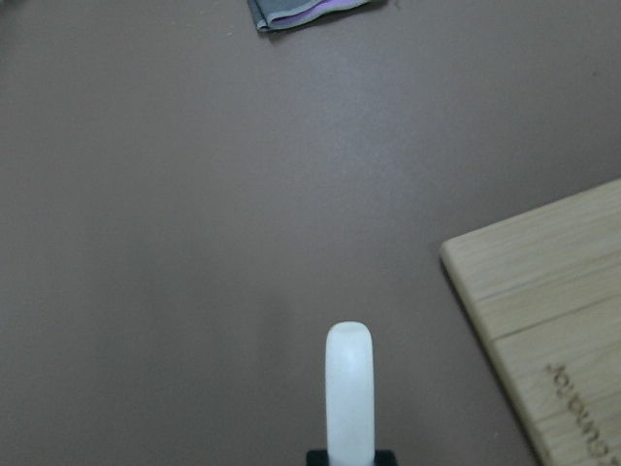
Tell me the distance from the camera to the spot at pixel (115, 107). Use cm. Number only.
36.8
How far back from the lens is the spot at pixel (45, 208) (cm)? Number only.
33.8
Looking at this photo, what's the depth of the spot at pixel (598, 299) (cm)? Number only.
24.5
